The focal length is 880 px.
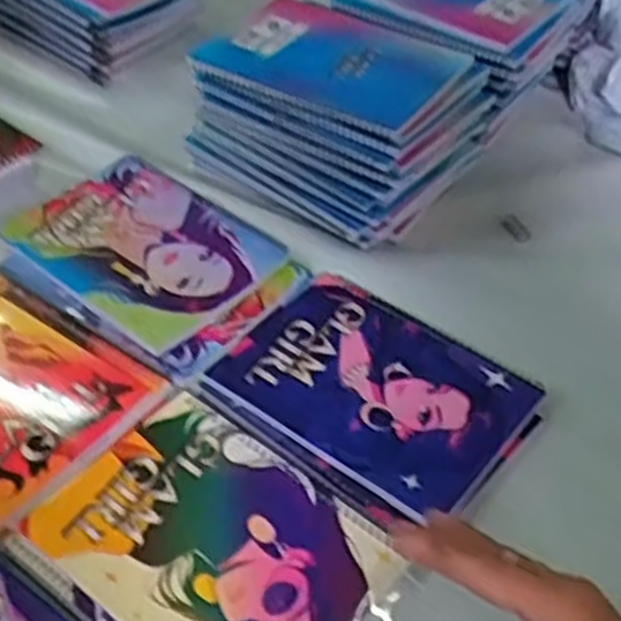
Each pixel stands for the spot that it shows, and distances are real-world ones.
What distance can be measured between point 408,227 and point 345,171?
0.086 metres

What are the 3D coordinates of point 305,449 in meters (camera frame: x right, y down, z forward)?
(-0.003, 0.092, 0.580)

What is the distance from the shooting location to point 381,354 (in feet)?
2.109

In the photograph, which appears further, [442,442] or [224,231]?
[224,231]

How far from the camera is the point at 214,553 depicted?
0.523m

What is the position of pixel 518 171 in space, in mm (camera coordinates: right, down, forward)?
(203, -136, 864)

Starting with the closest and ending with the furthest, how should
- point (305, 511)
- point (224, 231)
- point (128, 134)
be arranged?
point (305, 511) < point (224, 231) < point (128, 134)

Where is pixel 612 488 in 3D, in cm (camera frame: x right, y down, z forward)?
(20.1, 11.9, 58.3)

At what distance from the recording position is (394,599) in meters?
0.507

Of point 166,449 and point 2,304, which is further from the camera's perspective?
point 2,304

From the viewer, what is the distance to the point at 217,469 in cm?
56.4

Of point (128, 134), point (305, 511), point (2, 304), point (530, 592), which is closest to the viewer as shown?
point (530, 592)

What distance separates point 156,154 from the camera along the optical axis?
0.813 m

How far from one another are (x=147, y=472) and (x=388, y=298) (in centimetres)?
24.7

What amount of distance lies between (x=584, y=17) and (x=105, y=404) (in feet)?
2.061

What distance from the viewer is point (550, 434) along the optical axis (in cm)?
60.4

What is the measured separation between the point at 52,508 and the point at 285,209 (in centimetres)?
32.5

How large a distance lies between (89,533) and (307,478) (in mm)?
140

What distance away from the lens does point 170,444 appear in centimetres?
57.8

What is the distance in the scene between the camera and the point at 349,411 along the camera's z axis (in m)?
0.601

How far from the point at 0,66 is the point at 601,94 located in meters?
0.612

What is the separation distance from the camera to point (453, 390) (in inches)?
24.32
